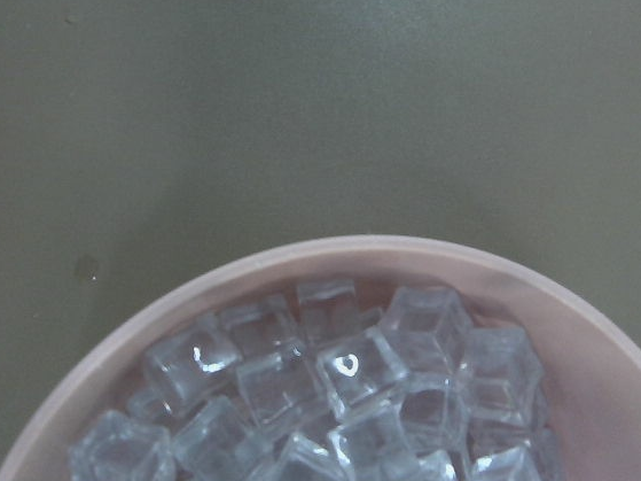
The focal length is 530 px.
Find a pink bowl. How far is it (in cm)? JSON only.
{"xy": [617, 413], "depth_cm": 16.2}
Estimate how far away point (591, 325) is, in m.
0.142
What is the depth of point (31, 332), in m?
0.220
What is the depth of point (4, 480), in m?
0.124
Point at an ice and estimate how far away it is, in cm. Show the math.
Position in the image: (123, 465)
Endpoints: (69, 459), (172, 459)
Size in pixels = 172 - 69 = 103 px
Physical size ≈ 3.0 cm
Depth = focal length * physical size / size in pixels = 530 * 3.0 / 103 = 15.4 cm
